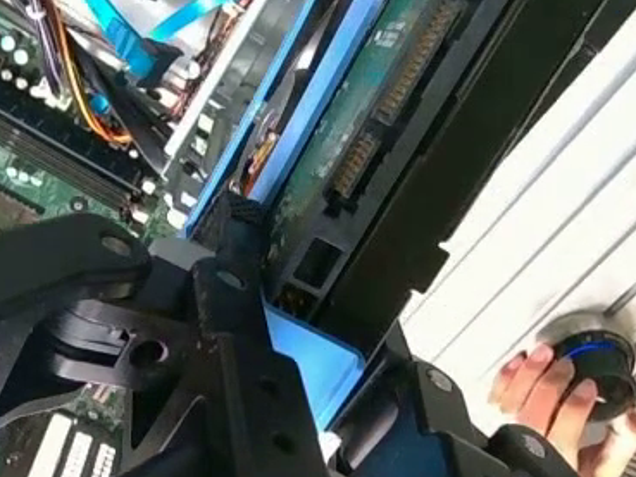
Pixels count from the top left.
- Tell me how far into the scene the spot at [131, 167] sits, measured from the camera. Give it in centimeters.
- 40.2 centimeters.
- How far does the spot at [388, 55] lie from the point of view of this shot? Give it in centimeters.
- 12.8 centimeters.
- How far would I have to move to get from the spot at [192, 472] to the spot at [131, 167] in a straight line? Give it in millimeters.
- 344 millimeters.
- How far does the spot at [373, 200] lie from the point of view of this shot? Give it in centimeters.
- 12.5 centimeters.
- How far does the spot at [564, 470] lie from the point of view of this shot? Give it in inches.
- 4.6 inches.
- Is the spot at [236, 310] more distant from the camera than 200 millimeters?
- No.
